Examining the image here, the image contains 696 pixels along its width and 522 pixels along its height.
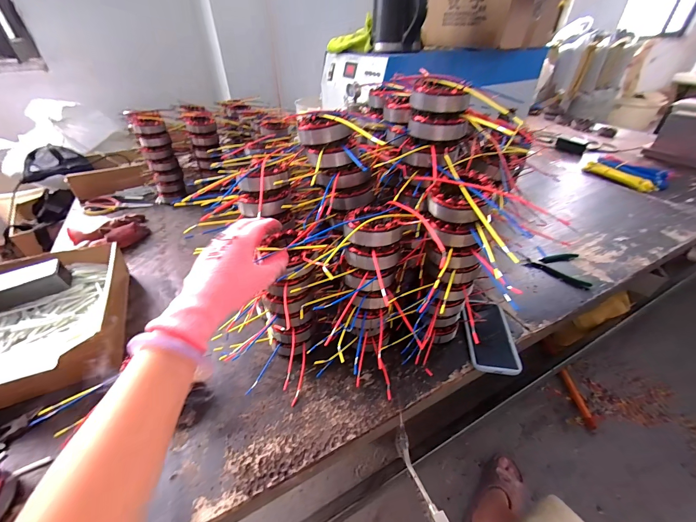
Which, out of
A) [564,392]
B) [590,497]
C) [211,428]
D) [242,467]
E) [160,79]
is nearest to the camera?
[242,467]

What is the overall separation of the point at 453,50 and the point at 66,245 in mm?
1258

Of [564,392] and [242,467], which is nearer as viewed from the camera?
[242,467]

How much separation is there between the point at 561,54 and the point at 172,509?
302.3 cm

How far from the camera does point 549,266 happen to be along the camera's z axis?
0.740m

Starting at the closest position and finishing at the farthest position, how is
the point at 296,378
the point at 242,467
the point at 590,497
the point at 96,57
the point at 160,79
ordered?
the point at 242,467 → the point at 296,378 → the point at 590,497 → the point at 96,57 → the point at 160,79

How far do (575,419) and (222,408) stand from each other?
1078 millimetres

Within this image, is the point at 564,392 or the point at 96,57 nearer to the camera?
the point at 564,392

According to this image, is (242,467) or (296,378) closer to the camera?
(242,467)

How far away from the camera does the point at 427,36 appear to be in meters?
0.981

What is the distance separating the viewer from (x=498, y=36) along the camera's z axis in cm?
82.6

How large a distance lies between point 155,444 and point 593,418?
1.235m

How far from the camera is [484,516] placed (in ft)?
2.361

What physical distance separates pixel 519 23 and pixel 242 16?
1086 millimetres

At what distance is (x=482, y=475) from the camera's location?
2.820 ft

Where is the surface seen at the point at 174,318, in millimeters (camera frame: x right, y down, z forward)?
(-146, 48, 248)

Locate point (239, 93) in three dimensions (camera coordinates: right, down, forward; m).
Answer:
(-0.522, -0.801, 1.421)

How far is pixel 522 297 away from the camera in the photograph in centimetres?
63.4

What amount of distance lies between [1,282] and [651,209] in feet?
5.536

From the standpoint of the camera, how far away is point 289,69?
4.546 ft

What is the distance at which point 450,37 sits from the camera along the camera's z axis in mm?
937

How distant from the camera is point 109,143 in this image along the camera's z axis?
1270mm

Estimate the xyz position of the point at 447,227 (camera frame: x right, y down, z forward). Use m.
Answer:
(0.142, -0.047, 0.420)
